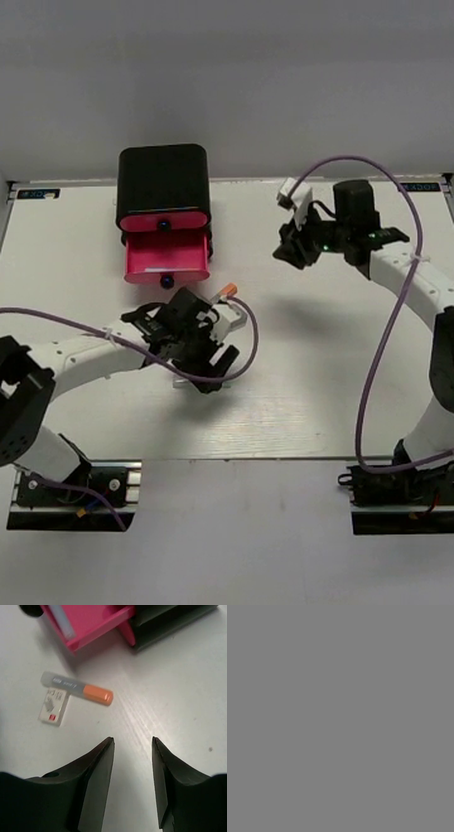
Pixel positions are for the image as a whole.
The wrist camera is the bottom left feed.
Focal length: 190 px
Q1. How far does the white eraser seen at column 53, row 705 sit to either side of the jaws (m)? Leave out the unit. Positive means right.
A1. -0.129

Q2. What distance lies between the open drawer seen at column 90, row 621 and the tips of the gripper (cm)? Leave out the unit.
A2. 19.2

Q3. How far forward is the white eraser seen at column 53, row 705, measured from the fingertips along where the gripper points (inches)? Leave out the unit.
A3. 4.6

